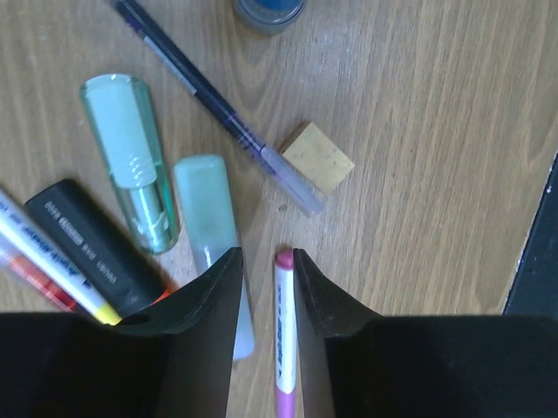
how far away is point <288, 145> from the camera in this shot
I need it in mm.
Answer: 168mm
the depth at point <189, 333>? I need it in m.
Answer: 0.065m
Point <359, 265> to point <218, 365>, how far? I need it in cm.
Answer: 13.1cm
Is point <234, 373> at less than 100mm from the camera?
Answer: nope
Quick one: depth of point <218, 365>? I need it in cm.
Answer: 9.2cm
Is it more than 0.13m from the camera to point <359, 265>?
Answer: yep
